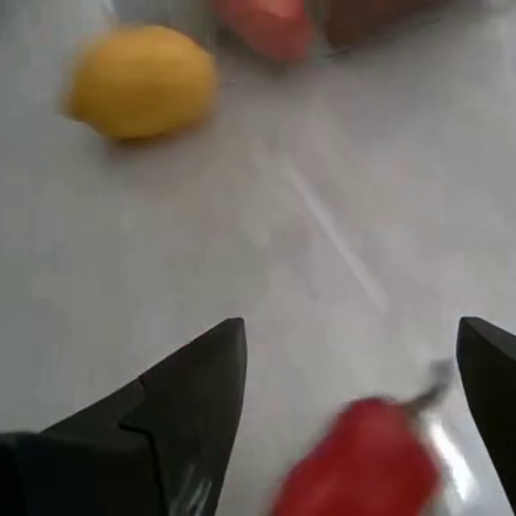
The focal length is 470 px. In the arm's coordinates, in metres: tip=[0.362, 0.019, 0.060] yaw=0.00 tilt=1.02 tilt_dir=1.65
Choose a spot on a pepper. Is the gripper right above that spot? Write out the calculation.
Pepper: pixel (366, 475)
Going straight down, the gripper lands at: (360, 422)
Offset right in the image: about 0.000 m
Offset up in the image: about -0.017 m
Image right, in the arm's axes = (cos(yaw), sin(yaw)) = (cos(0.00), sin(0.00)) = (1.000, 0.000)
Image up, in the arm's axes = (-sin(yaw), cos(yaw)) = (0.000, 1.000)
Move = offset right * image right + offset up * image up = 0.000 * (1.000, 0.000) + (-0.017) * (0.000, 1.000) = (0.000, -0.017) m
Target = tip + move = (0.362, 0.019) + (0.000, -0.017) = (0.362, 0.002) m
Distance to move = sqrt(0.000^2 + (-0.017)^2) = 0.017 m
Lined up (within 0.02 m)? 0.017 < 0.02, so yes
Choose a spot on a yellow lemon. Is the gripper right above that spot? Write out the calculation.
Yellow lemon: pixel (146, 78)
Going straight down, the gripper lands at: (360, 422)
Offset right in the image: about -0.093 m
Offset up in the image: about 0.160 m
Image right, in the arm's axes = (cos(yaw), sin(yaw)) = (cos(0.00), sin(0.00)) = (1.000, 0.000)
Image up, in the arm's axes = (-sin(yaw), cos(yaw)) = (0.000, 1.000)
Move = offset right * image right + offset up * image up = -0.093 * (1.000, 0.000) + 0.160 * (0.000, 1.000) = (-0.093, 0.160) m
Target = tip + move = (0.362, 0.019) + (-0.093, 0.160) = (0.269, 0.179) m
Distance to move = sqrt((-0.093)^2 + 0.160^2) = 0.185 m
Lined up (within 0.02 m)? 0.185 >= 0.02, so no
